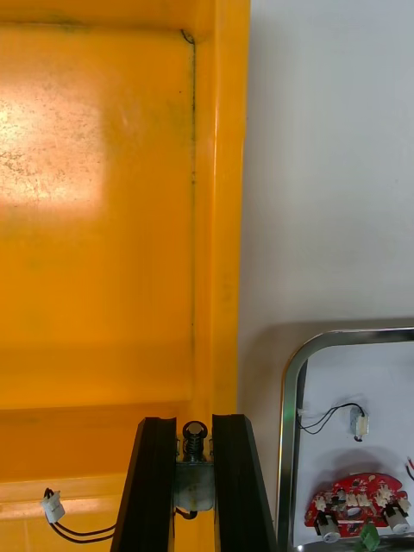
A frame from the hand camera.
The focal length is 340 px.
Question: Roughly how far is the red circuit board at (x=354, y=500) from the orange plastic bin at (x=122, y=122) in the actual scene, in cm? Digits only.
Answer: 36.1

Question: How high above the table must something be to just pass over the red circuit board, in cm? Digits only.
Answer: 1.6

